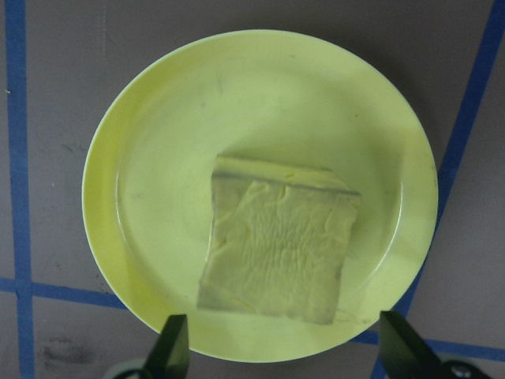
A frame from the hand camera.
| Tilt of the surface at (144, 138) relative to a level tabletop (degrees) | 14 degrees |
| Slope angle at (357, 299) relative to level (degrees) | 32 degrees |
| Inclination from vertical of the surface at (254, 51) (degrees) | 49 degrees |
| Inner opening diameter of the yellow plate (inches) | 7 inches |
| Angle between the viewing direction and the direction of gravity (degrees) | 18 degrees |
